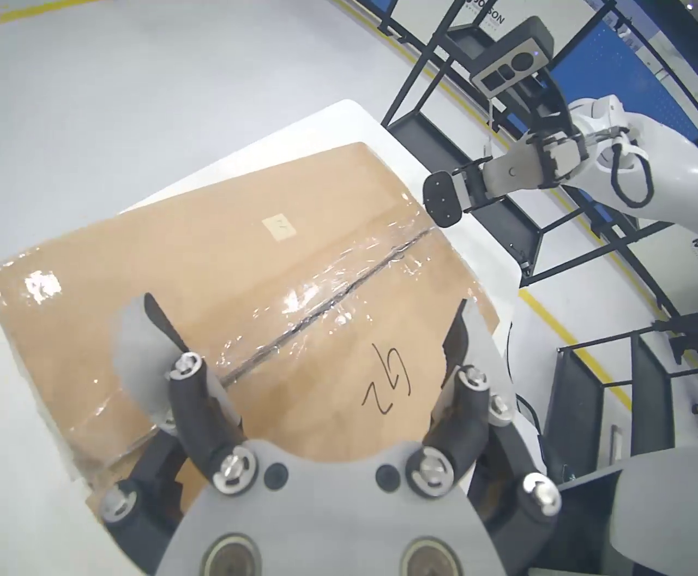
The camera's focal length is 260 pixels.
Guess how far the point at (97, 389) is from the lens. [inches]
Estimated at 4.4 inches.
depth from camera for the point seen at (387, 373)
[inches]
About 7.1 inches from the camera.
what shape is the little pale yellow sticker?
it's roughly square.
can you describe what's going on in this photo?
a gripper is hovering over a taped-up cardboard box lying on a white surface, with a second robot arm reaching in from the right. around it there's a pale floor with yellow lines and some dark metal racks or carts.
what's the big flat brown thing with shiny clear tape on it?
it's a cardboard box.
